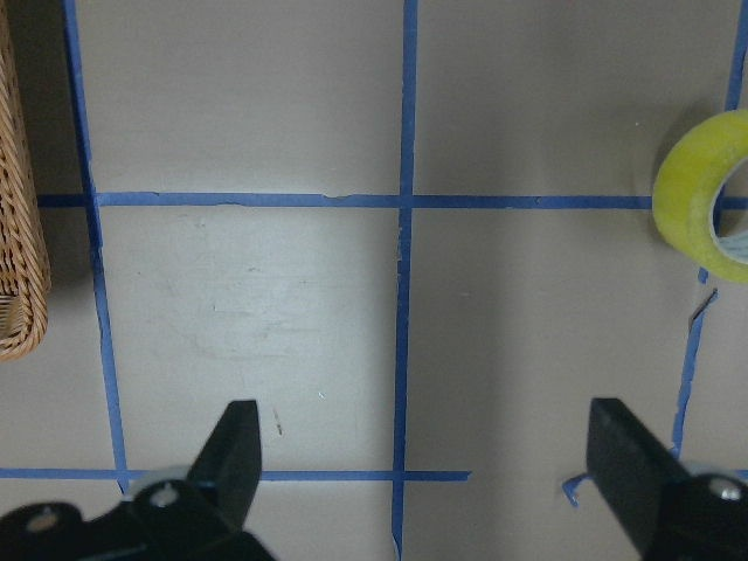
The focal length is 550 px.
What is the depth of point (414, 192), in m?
0.42
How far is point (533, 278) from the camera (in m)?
0.44
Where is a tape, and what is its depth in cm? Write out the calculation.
Pixel: (694, 172)
Opposite edges: (700, 125), (700, 263)
Size in the image = 263 - 125 = 138 px
True size ≈ 9.8 cm
Depth = focal length * true size / size in the image = 550 * 9.8 / 138 = 39.1 cm
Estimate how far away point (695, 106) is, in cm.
40.7
